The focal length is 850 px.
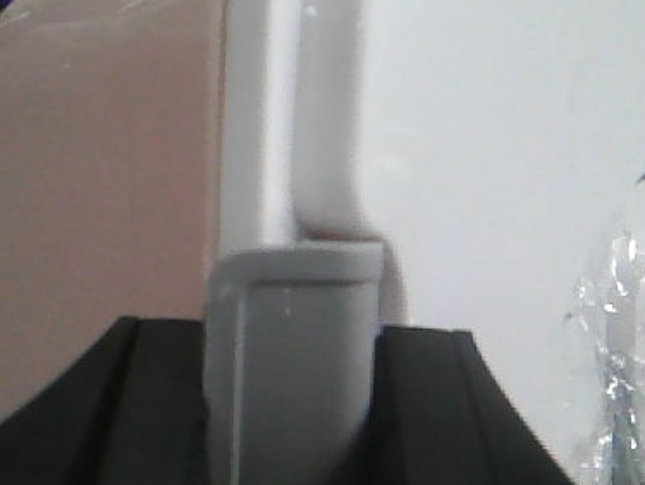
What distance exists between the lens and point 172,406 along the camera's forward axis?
9.5 centimetres

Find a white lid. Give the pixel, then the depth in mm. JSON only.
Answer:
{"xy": [520, 73], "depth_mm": 159}

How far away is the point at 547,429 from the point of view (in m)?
0.193

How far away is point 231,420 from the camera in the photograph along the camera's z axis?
9.9 cm

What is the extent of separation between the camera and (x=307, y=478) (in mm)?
101

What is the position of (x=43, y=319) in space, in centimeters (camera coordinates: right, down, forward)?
(-6.9, 1.9, 20.8)

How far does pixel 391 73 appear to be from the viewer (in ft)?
0.437

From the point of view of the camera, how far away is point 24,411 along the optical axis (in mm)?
87

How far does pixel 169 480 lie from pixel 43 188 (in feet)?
0.441

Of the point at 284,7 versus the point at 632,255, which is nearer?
the point at 284,7

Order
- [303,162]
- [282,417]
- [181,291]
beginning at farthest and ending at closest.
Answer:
[181,291] → [303,162] → [282,417]

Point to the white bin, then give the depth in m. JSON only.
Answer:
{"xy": [90, 155], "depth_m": 0.182}

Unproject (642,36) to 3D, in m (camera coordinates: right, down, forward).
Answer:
(0.069, -0.045, 0.189)

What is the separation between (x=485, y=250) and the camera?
0.159 meters

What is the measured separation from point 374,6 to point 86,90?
8.4cm

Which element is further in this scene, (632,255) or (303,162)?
(632,255)

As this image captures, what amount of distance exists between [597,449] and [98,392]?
148 mm

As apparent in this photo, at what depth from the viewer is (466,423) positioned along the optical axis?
0.092 meters
